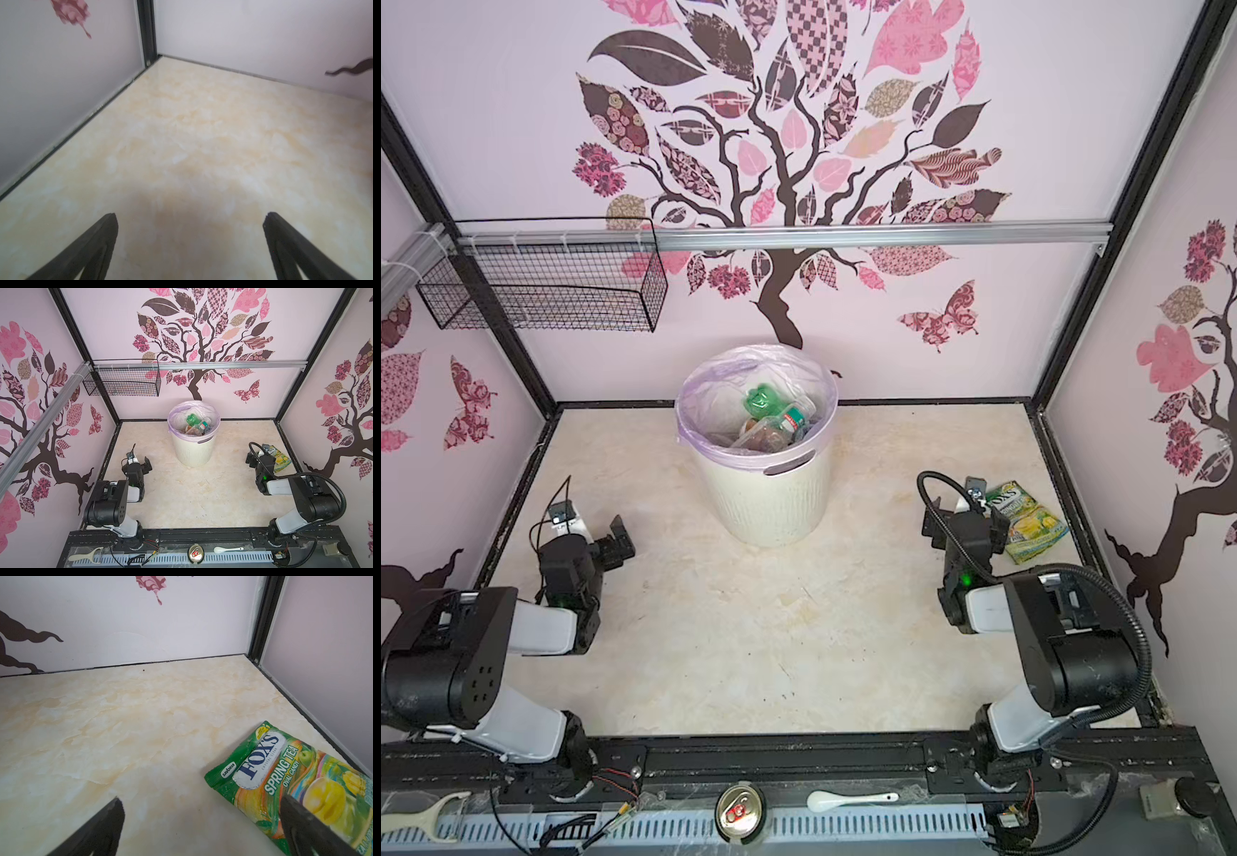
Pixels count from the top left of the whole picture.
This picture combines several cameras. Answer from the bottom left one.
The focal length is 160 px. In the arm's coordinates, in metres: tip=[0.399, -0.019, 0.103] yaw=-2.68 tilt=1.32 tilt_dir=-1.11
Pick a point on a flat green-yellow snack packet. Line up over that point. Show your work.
Flat green-yellow snack packet: at (301, 776)
Where the gripper would land: (197, 846)
Offset right in the image: about 0.115 m
Offset up in the image: about 0.053 m
Image right, in the arm's axes = (cos(yaw), sin(yaw)) = (cos(-2.68), sin(-2.68)) = (-0.895, -0.445)
Image up, in the arm's axes = (-sin(yaw), cos(yaw)) = (0.445, -0.895)
Move = offset right * image right + offset up * image up = 0.115 * (-0.895, -0.445) + 0.053 * (0.445, -0.895) = (-0.079, -0.099) m
Target = tip + move = (0.399, -0.019) + (-0.079, -0.099) = (0.320, -0.118) m
Length of the move = sqrt((-0.079)^2 + (-0.099)^2) = 0.127 m
Lined up to begin with (within 0.02 m)? 0.127 >= 0.02, so no
